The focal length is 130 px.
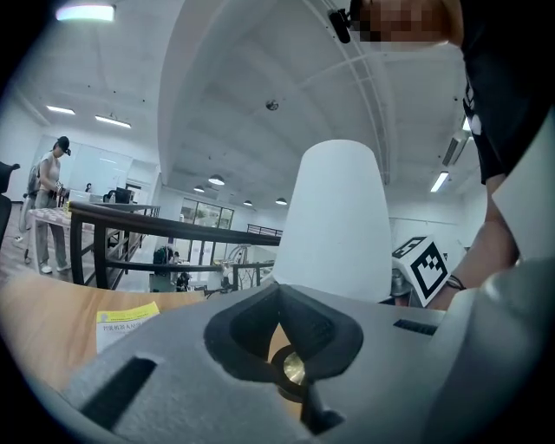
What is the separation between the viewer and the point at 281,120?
2.812 m

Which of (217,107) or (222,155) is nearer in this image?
(217,107)

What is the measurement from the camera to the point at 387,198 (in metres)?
4.249

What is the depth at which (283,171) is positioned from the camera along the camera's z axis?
5361mm

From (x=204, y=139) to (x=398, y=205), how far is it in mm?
7405

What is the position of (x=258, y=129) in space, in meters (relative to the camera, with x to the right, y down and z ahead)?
(-0.522, -2.524, 3.199)

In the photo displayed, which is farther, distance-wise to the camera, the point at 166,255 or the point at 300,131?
the point at 166,255

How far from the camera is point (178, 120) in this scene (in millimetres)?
2691

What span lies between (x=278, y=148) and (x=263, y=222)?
13.832 ft

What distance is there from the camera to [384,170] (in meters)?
3.396

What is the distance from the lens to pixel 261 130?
3232 mm

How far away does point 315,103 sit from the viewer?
2.137 meters

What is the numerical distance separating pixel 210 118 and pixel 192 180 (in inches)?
167.03

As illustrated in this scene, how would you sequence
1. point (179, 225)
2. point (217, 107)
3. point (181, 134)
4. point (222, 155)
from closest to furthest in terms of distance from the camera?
point (179, 225) < point (217, 107) < point (181, 134) < point (222, 155)

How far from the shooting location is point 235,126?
10.158 ft

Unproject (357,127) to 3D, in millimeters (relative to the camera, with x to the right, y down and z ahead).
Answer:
(1886, -2201, 2415)

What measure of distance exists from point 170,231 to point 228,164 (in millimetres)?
5416
